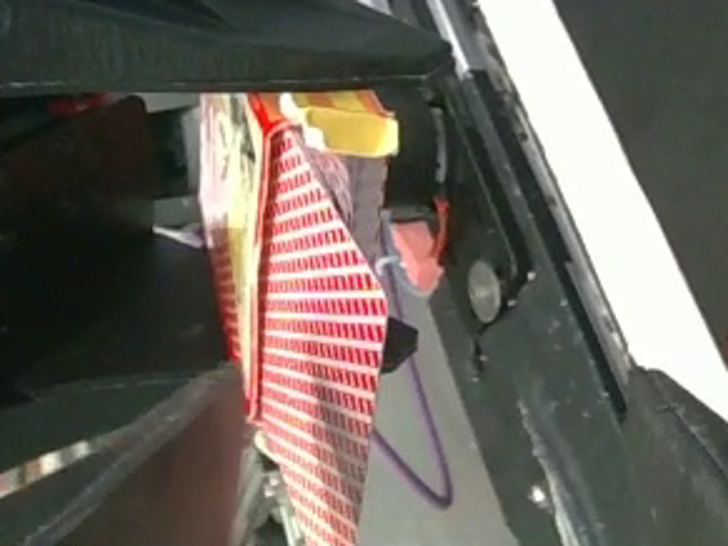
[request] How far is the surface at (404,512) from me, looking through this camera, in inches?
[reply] 25.2 in
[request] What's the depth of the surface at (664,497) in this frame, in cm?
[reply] 12.3 cm
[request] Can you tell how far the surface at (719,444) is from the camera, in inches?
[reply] 4.1 in
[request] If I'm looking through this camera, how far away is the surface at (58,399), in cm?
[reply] 20.6 cm
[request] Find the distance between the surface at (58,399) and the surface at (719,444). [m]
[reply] 0.142 m
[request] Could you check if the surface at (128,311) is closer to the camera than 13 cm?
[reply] no
